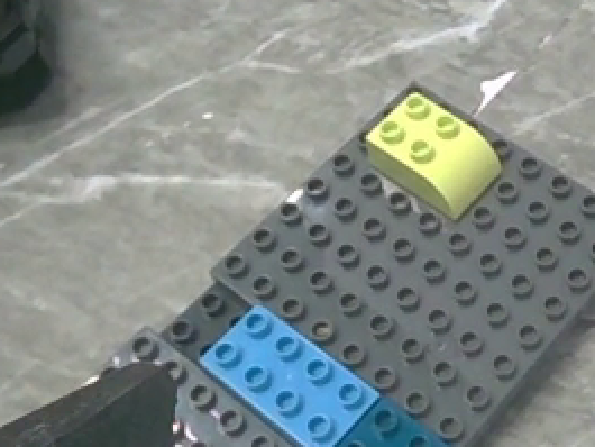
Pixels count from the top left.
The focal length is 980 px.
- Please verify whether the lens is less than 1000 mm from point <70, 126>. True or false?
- True
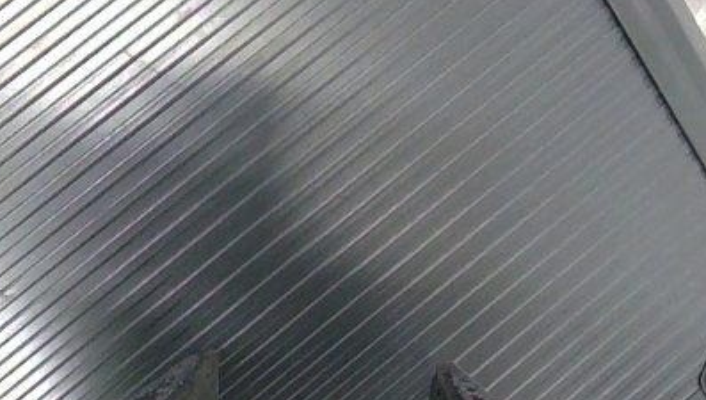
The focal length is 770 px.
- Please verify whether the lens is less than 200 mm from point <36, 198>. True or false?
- True
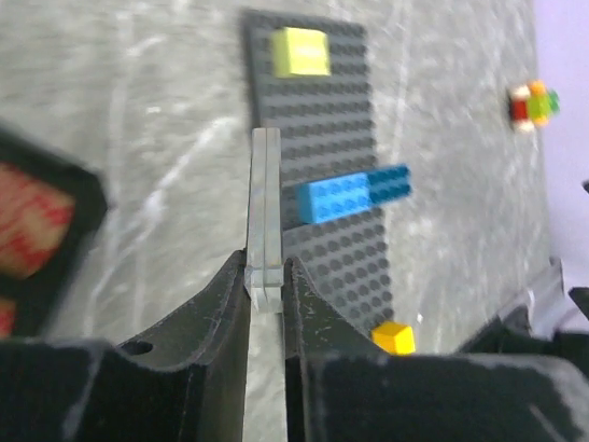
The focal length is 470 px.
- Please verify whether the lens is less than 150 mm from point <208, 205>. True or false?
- False
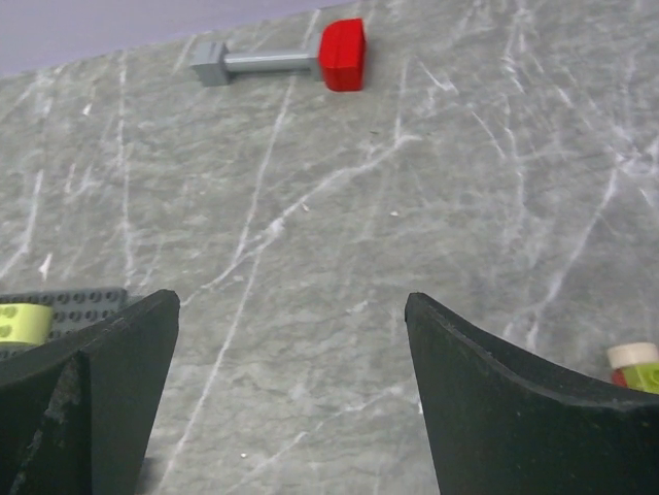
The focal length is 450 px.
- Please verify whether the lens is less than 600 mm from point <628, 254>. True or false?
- True
